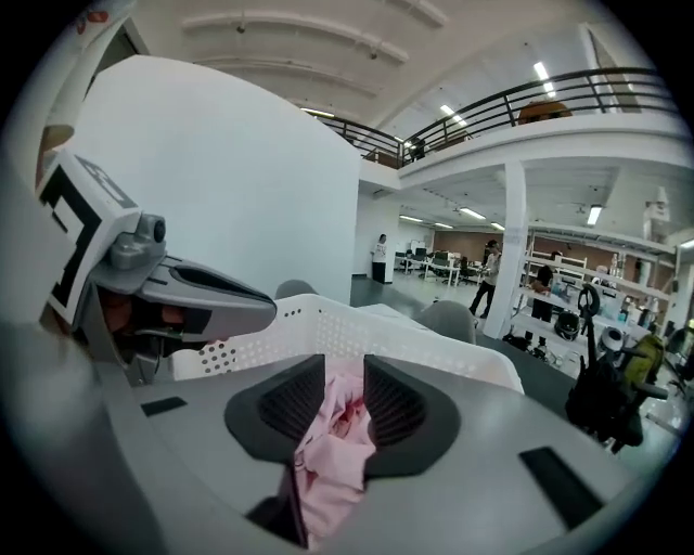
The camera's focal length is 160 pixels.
[request] pixel (378, 240) vs the basket wall at (358, 325), which is further away
[reply] pixel (378, 240)
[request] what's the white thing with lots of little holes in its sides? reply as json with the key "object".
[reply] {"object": "basket"}
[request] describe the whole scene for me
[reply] a gripper is holding a piece of pink fabric by a white perforated basket, with another gripper off to the left. behind them is a big open workspace with a white wall, desks, shelves and a few people standing around. an upper level with a dark railing runs along the top right.
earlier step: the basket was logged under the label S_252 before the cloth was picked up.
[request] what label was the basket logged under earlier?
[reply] the basket was logged under the label S_252.
[request] How far apart are the basket wall at (358, 325) and pixel (304, 125) in real space, point to point?
[reply] 1.78 meters
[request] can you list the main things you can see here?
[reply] there's a gripper holding some cloth, a second gripper with a black and white marker, a basket, a few people, desks, shelves and a railed balcony.
